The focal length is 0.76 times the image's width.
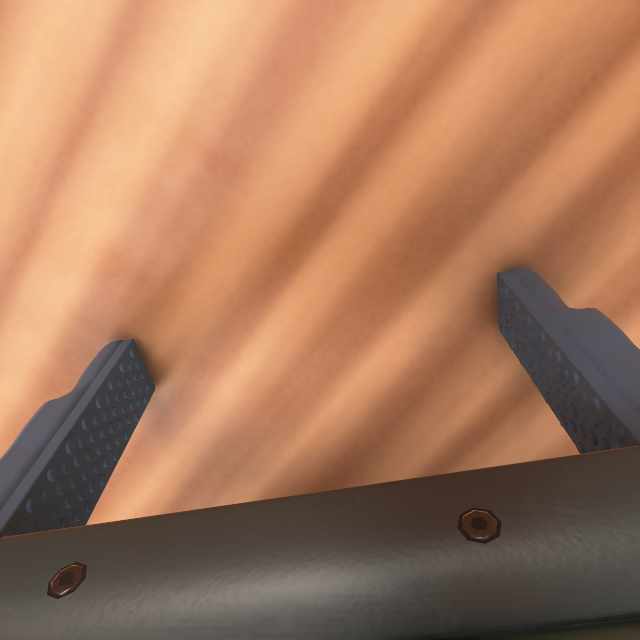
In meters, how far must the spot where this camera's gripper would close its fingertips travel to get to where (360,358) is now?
0.017

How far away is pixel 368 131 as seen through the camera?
0.417 ft

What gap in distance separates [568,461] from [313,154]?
98 millimetres

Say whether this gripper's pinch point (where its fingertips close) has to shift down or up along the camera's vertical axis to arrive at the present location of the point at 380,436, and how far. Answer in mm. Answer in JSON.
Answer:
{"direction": "down", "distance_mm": 36}

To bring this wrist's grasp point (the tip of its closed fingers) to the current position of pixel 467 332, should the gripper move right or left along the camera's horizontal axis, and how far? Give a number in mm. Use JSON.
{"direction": "right", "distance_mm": 47}

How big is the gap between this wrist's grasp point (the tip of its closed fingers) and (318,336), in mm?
2

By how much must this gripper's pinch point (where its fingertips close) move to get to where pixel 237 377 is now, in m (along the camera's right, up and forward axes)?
(-0.026, -0.015, 0.008)

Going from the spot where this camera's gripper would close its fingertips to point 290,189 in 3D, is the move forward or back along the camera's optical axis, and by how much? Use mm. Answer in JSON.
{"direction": "back", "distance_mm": 19}

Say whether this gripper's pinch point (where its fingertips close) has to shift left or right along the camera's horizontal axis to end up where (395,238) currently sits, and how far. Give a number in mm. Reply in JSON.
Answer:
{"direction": "right", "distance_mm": 23}

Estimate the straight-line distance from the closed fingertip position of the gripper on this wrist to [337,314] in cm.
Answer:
0.9

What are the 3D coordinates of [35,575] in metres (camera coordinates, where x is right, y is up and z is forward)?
(-0.036, -0.032, 0.062)

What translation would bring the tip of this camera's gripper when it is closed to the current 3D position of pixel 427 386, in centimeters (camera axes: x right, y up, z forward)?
(3.7, -1.8, 0.9)

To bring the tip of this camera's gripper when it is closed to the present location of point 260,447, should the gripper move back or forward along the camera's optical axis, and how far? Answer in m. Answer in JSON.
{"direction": "forward", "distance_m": 0.021}

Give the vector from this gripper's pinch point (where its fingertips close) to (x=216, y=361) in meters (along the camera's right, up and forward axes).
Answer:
(-0.032, -0.009, 0.006)

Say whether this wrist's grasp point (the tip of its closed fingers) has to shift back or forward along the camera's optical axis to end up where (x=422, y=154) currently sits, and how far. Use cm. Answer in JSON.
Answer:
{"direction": "back", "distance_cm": 2.3}

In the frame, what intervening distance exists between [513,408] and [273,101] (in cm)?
12.2

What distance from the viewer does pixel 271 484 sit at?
7.13 inches

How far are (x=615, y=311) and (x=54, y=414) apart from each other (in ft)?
0.522

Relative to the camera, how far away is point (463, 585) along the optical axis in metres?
0.050

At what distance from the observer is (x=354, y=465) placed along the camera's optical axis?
17.7 centimetres
